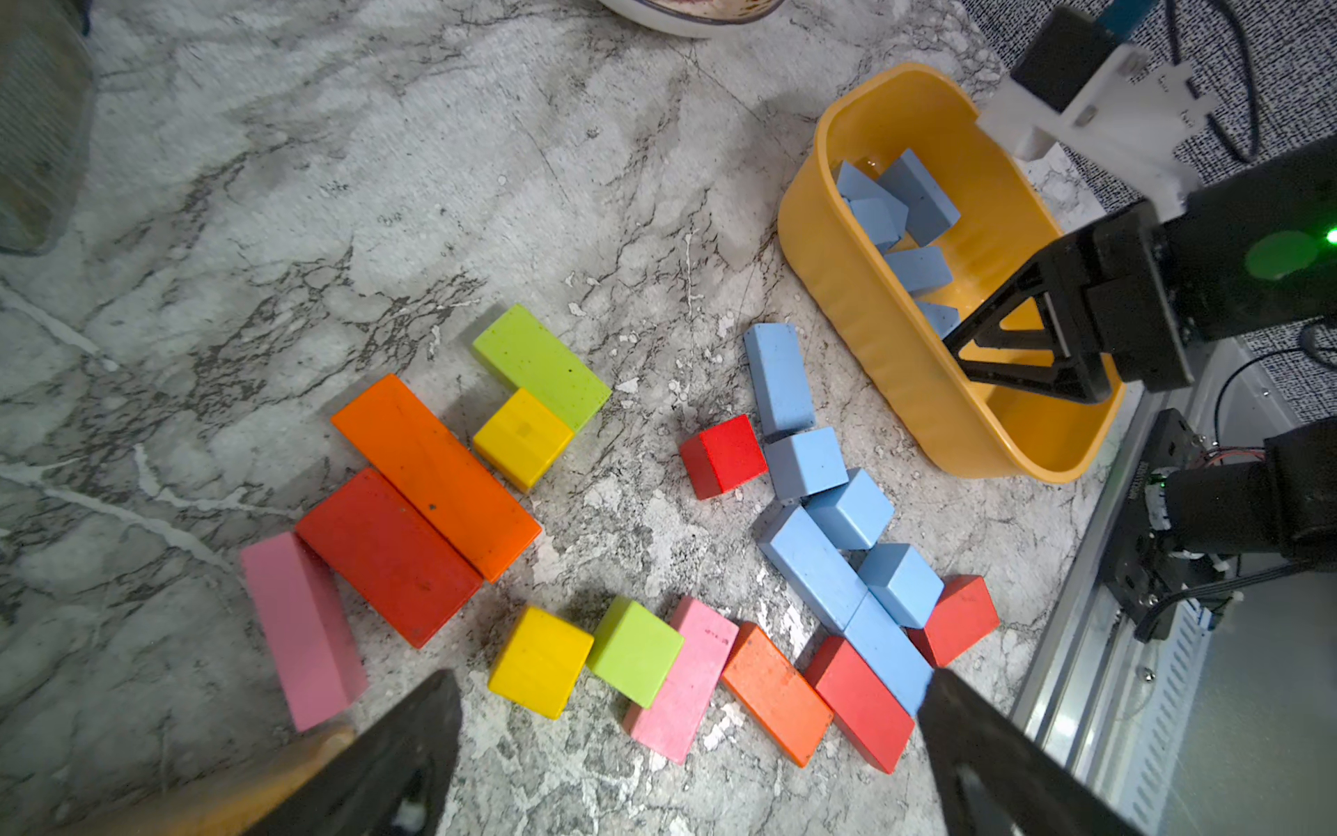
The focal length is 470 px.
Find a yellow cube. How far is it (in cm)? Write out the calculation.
Position in the image: (522, 439)
Opposite edges: (494, 414), (551, 464)
Size in the image = sqrt((551 - 494)^2 + (464 - 414)^2) = 76 px
True size ≈ 2.9 cm
Distance from the camera = focal length * true size / size in the image = 470 * 2.9 / 76 = 17.9 cm
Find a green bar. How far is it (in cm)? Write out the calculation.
Position in the image: (517, 346)
Opposite edges: (492, 323), (592, 417)
Size in the image = sqrt((592 - 492)^2 + (417 - 323)^2) = 137 px
True size ≈ 5.9 cm
Distance from the camera = focal length * true size / size in the image = 470 * 5.9 / 137 = 20.2 cm
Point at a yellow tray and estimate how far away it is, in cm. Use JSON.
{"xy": [986, 430], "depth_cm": 25.3}
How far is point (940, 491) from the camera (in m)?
0.306
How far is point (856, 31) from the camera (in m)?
0.378
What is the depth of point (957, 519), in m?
0.306
